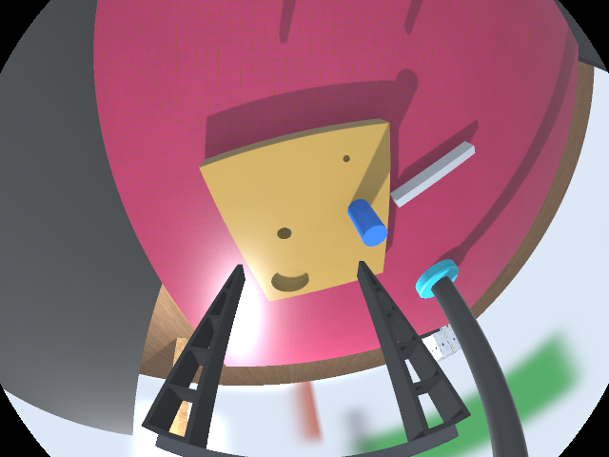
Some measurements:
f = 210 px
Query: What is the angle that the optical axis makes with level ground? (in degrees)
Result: 51 deg
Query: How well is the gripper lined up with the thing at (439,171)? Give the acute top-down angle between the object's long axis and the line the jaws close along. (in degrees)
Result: 36 deg
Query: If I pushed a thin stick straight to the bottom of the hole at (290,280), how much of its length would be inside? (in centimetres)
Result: 1 centimeter
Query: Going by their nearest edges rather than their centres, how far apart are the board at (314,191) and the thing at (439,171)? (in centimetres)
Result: 1 centimeter
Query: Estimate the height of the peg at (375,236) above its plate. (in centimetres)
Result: 4 centimeters
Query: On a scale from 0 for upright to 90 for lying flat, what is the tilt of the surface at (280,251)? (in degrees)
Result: 90 deg
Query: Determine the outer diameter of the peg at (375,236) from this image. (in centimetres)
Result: 2 centimeters
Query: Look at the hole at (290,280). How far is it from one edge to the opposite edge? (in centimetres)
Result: 5 centimeters
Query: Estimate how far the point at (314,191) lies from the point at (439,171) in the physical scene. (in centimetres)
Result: 14 centimeters
